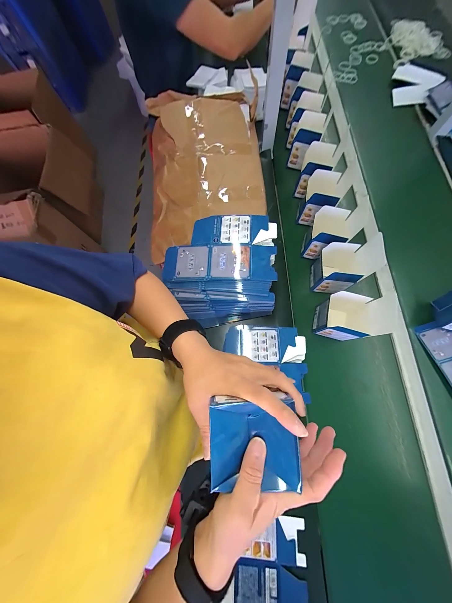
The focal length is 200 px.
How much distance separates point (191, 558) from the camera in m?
0.20

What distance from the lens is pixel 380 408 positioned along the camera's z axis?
1.567 feet

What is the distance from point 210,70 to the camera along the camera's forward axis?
67.1cm

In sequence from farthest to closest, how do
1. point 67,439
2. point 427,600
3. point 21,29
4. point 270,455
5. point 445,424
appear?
point 21,29
point 445,424
point 427,600
point 270,455
point 67,439

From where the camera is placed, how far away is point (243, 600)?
15.67 inches

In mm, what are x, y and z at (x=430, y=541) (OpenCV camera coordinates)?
(412, 484, 405)

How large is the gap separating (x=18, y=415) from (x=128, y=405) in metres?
0.07

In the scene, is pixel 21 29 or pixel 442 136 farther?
pixel 21 29

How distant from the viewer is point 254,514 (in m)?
0.17

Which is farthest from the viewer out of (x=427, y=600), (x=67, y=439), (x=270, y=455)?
(x=427, y=600)

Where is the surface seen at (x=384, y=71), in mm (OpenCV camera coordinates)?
(591, -856, 749)

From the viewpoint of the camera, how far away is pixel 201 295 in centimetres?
45.4

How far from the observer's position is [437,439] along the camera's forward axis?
443 mm

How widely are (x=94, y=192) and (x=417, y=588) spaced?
7.047 feet

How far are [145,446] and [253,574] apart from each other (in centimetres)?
47.8

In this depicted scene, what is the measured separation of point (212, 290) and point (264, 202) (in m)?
0.30

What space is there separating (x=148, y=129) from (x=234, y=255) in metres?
1.65

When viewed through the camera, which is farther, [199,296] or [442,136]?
[442,136]

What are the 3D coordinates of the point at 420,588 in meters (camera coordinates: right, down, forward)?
(0.387, 0.571, 0.400)

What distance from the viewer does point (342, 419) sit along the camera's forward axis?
49.7 cm

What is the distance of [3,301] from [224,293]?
33.8 cm

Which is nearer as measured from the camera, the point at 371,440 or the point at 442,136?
the point at 371,440

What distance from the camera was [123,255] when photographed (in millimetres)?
293
